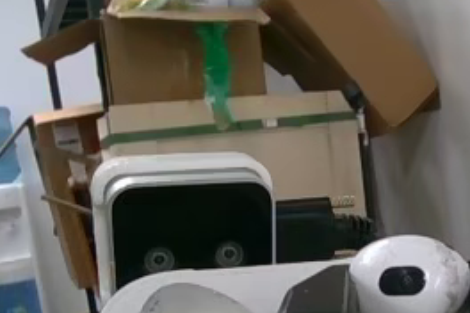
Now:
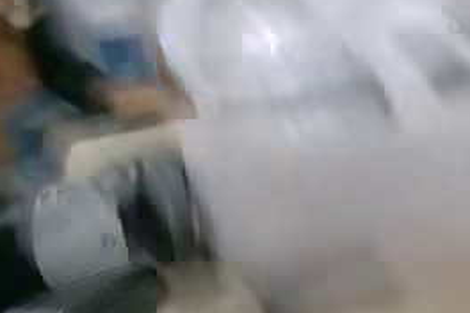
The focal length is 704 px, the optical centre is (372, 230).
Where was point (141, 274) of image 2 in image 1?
on the gripper
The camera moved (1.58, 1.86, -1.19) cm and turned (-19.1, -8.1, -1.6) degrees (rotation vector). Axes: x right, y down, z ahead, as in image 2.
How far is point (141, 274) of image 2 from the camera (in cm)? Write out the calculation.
Match in image 1: it moves with the camera, so can't triangulate
Depth by eye ≈ 9.5 cm
